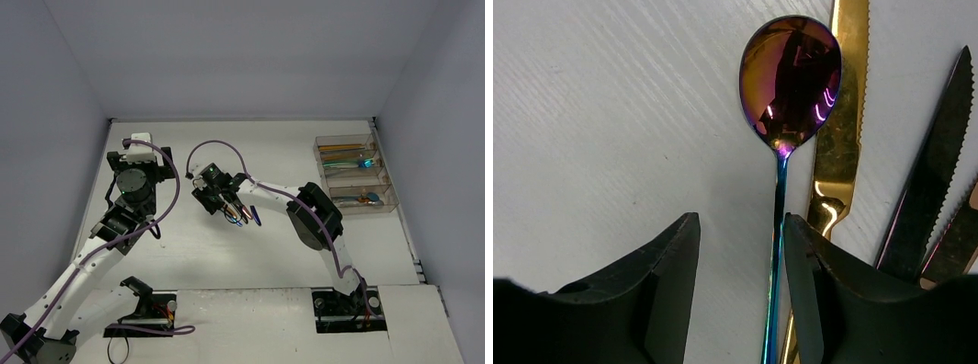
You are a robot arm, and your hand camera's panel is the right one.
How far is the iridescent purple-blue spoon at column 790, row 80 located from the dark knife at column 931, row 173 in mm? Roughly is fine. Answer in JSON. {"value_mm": 73}
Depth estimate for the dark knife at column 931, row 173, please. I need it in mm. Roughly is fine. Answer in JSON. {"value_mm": 154}
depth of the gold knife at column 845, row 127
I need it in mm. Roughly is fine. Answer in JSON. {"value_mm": 150}
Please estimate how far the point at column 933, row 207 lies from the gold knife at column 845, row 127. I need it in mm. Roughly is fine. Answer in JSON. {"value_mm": 54}
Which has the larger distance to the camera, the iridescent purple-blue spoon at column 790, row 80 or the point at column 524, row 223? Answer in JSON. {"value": "point at column 524, row 223"}
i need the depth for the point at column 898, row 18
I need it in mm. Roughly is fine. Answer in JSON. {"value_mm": 142}
